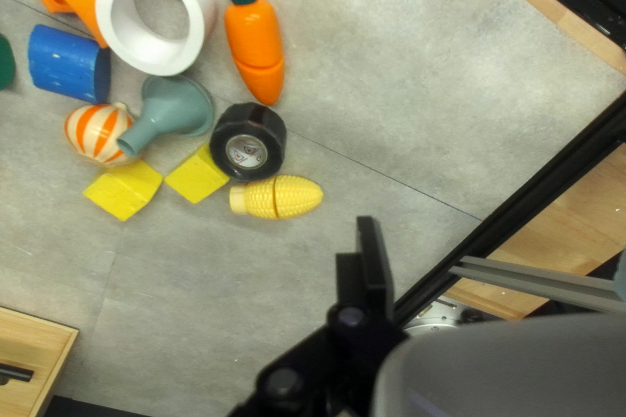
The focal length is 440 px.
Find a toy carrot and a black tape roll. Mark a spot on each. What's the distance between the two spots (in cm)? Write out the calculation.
Toy carrot: at (249, 17), depth: about 27.1 cm
Black tape roll: at (249, 134), depth: about 32.4 cm
Offset across the image: about 6.2 cm
Depth offset = 32.4 - 27.1 = 5.3 cm
Distance = sqrt(offset across the image^2 + depth offset^2) = sqrt(6.2^2 + 5.3^2) = 8.2 cm
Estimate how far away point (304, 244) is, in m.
0.453
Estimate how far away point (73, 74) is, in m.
0.299
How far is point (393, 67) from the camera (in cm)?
32.1
